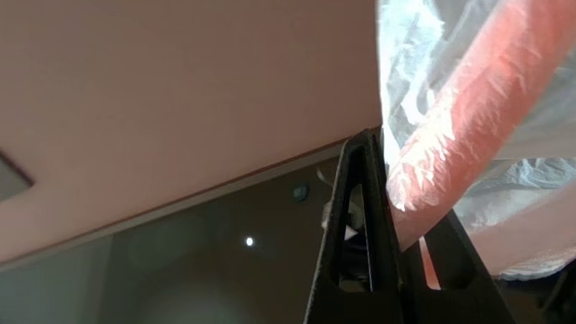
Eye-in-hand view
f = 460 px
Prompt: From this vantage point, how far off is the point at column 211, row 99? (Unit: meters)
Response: Close to 0.685 m.

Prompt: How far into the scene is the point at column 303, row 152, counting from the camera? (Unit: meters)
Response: Looks like 0.709 m.

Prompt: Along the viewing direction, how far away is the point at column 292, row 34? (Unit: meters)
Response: About 0.596 m.

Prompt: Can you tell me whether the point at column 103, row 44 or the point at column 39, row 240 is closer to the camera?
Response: Should be the point at column 103, row 44.

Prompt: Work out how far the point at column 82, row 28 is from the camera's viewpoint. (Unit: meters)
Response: It's about 0.654 m away.

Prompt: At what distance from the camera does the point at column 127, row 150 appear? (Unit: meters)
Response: Its depth is about 0.776 m.

